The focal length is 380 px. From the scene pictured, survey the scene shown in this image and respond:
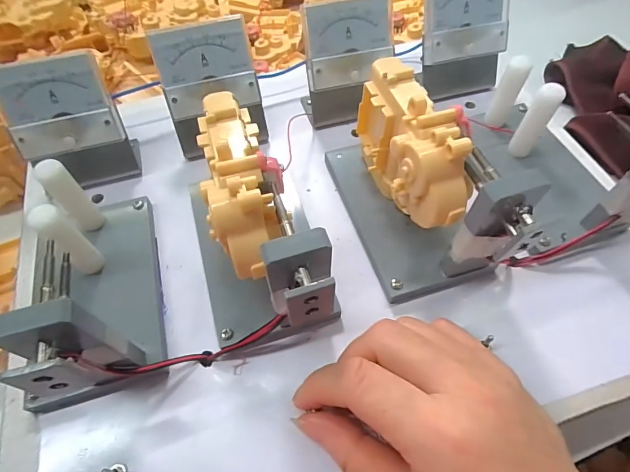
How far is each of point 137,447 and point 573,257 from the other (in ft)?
0.889

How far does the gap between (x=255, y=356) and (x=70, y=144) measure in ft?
0.596

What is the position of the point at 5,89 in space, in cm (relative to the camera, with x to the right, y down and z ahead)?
(-18.4, -8.7, 22.5)

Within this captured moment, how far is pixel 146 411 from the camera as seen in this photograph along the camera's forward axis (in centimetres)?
19.5

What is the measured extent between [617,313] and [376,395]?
6.44 inches

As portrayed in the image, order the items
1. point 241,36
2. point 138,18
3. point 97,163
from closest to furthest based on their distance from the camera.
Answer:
point 241,36, point 97,163, point 138,18

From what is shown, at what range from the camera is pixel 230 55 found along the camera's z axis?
262 mm

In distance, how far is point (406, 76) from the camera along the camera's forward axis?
0.694 feet

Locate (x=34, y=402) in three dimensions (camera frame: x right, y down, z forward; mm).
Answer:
(-141, 84, 188)

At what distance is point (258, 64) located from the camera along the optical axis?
39.7cm

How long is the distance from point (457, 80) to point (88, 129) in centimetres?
27.7

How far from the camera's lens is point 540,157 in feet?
0.888

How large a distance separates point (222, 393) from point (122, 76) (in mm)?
328

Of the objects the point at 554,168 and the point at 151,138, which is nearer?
the point at 554,168

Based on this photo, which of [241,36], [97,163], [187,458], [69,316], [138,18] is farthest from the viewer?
[138,18]

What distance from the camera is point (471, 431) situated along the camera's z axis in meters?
0.141

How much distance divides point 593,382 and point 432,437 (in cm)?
11.6

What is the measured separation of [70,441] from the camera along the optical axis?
187 millimetres

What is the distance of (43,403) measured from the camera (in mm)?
191

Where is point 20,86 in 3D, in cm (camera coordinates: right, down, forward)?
(-17.7, -9.0, 22.8)

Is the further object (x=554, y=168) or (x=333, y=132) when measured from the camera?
(x=333, y=132)

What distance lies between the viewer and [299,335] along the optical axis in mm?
213

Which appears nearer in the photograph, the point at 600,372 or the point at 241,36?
the point at 600,372
